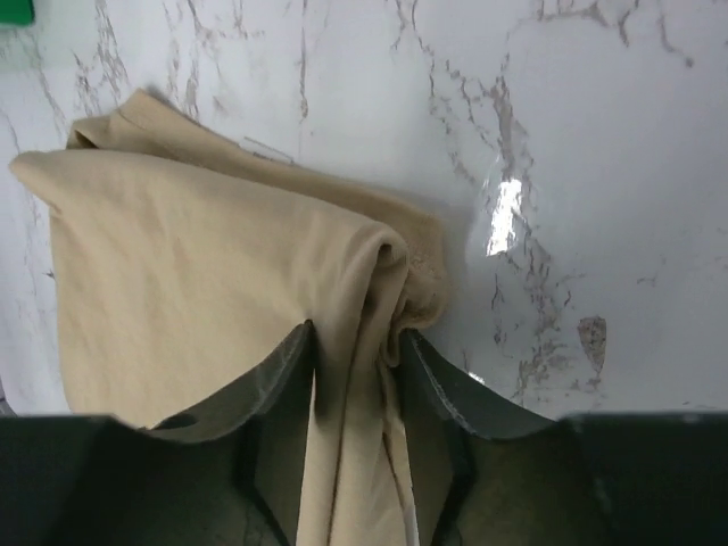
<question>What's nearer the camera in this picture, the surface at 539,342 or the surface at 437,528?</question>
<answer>That would be the surface at 437,528.</answer>
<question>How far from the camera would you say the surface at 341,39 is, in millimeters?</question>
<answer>Somewhere near 145mm.</answer>
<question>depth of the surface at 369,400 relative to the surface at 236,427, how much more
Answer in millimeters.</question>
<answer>76mm.</answer>
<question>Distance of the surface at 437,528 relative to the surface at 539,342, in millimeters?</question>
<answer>It comes to 64mm.</answer>
